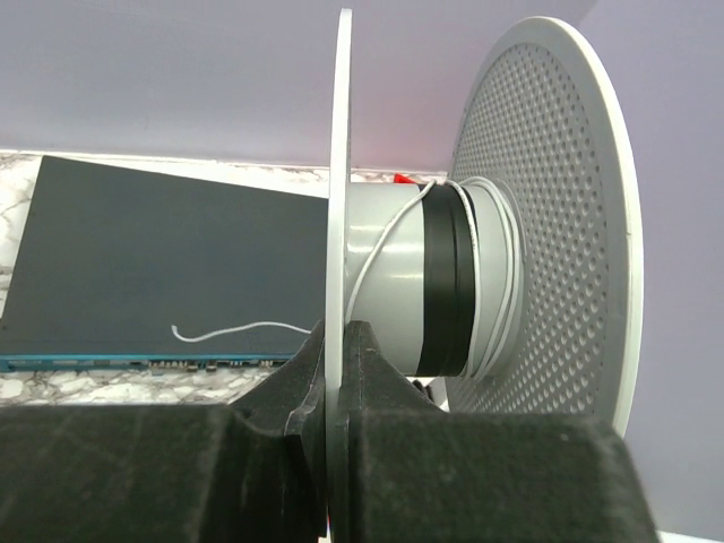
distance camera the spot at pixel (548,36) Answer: 13.4 centimeters
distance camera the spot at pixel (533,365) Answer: 13.6 centimeters
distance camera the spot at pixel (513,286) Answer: 14.6 centimeters
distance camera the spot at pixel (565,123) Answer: 12.5 centimeters
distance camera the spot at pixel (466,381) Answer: 18.7 centimeters
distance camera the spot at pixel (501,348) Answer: 15.0 centimeters
